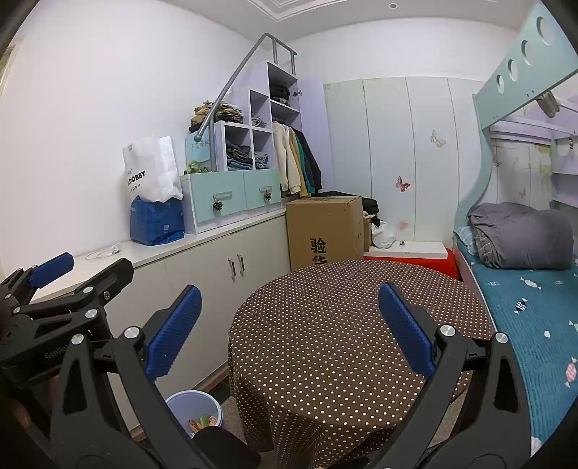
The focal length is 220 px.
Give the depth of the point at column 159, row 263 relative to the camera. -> 0.75 meters
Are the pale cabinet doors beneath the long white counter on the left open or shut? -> They are shut.
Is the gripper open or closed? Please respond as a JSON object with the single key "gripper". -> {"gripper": "open"}
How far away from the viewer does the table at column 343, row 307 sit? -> 0.45 meters
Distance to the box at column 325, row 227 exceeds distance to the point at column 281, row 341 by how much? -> 0.99 meters
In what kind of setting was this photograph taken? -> An indoor living space with a bed
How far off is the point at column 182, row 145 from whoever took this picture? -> 1.29 meters
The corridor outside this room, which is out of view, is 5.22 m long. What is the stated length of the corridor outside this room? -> The corridor is stated to be 5.22 m long.
